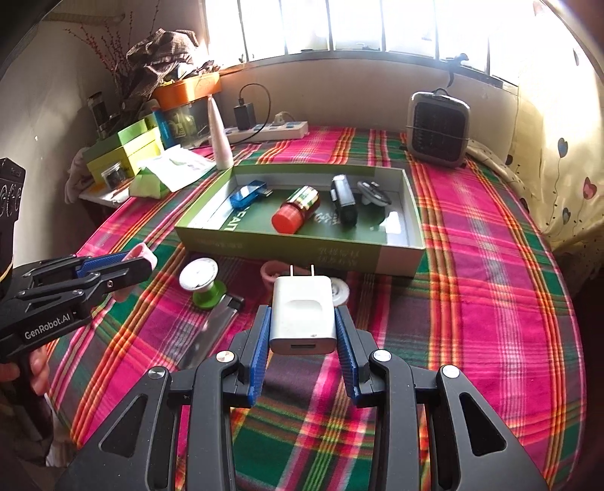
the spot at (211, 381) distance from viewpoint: 2.5 in
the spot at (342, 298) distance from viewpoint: 6.5 in
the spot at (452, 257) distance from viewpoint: 7.9 in
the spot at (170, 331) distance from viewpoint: 6.8 in
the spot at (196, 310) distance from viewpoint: 7.4 in
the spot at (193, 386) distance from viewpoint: 2.5 in
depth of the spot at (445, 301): 6.6 in
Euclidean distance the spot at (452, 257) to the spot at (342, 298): 5.2 in
